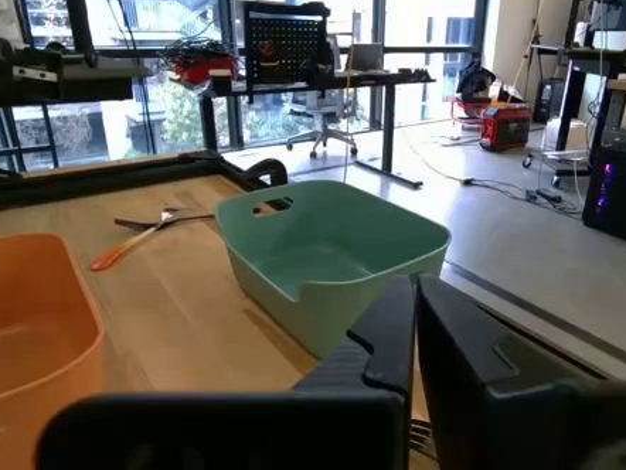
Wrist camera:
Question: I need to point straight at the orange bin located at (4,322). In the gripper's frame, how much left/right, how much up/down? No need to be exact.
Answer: 31 centimeters left, then 15 centimeters down.

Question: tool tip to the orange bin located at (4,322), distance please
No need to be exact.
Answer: 41 centimeters.

